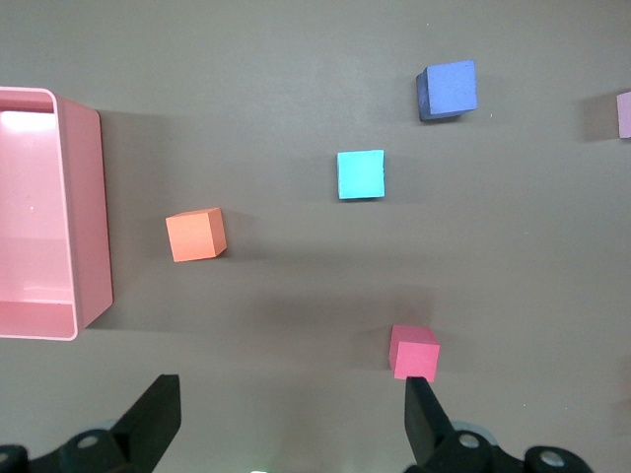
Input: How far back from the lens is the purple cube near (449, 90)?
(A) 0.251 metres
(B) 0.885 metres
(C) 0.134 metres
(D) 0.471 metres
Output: (D) 0.471 metres
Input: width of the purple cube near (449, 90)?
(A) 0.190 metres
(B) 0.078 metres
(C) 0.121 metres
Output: (B) 0.078 metres
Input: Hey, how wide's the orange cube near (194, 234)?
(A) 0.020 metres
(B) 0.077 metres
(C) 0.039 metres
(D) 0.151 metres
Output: (B) 0.077 metres
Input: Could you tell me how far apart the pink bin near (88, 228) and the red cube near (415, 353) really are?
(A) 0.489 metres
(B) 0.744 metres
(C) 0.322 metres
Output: (A) 0.489 metres
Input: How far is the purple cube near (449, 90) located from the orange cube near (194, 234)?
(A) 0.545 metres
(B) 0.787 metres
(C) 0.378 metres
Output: (C) 0.378 metres
